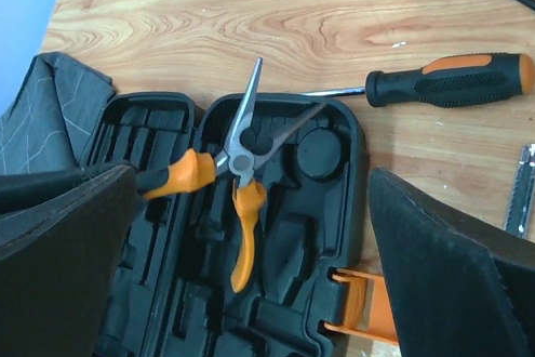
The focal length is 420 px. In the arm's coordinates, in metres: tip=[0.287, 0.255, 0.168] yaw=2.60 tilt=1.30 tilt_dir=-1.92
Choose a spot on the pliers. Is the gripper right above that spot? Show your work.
Pliers: pixel (196, 170)
Spot straight below the gripper: (395, 227)
Gap right in the image: about -0.065 m
Gap up in the image: about 0.022 m
Image right, in the arm's axes = (cos(yaw), sin(yaw)) = (cos(2.60), sin(2.60)) = (-0.857, 0.516)
Image up, in the arm's axes = (-sin(yaw), cos(yaw)) = (-0.516, -0.857)
Move = gap right * image right + gap up * image up = -0.065 * (-0.857, 0.516) + 0.022 * (-0.516, -0.857) = (0.044, -0.052) m
Goal = tip + move = (0.287, 0.255) + (0.044, -0.052) = (0.331, 0.203) m
Distance to move = sqrt(0.044^2 + (-0.052)^2) = 0.068 m
Lined up (within 0.02 m)? 0.068 >= 0.02, so no
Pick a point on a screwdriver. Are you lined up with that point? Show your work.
Screwdriver: pixel (462, 80)
Spot straight below the gripper: (395, 227)
Gap right in the image: about 0.057 m
Gap up in the image: about 0.074 m
Image right, in the arm's axes = (cos(yaw), sin(yaw)) = (cos(2.60), sin(2.60)) = (-0.857, 0.516)
Image up, in the arm's axes = (-sin(yaw), cos(yaw)) = (-0.516, -0.857)
Move = gap right * image right + gap up * image up = 0.057 * (-0.857, 0.516) + 0.074 * (-0.516, -0.857) = (-0.087, -0.034) m
Goal = tip + move = (0.287, 0.255) + (-0.087, -0.034) = (0.200, 0.221) m
Distance to move = sqrt((-0.087)^2 + (-0.034)^2) = 0.093 m
Lined up (within 0.02 m)? 0.093 >= 0.02, so no
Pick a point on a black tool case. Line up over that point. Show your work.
Black tool case: pixel (176, 329)
Spot straight below the gripper: (395, 227)
Gap right in the image: about -0.170 m
Gap up in the image: about -0.065 m
Image right, in the arm's axes = (cos(yaw), sin(yaw)) = (cos(2.60), sin(2.60)) = (-0.857, 0.516)
Image up, in the arm's axes = (-sin(yaw), cos(yaw)) = (-0.516, -0.857)
Move = gap right * image right + gap up * image up = -0.170 * (-0.857, 0.516) + (-0.065) * (-0.516, -0.857) = (0.179, -0.032) m
Goal = tip + move = (0.287, 0.255) + (0.179, -0.032) = (0.466, 0.223) m
Distance to move = sqrt(0.179^2 + (-0.032)^2) = 0.182 m
Lined up before the move (within 0.02 m)? 0.182 >= 0.02, so no
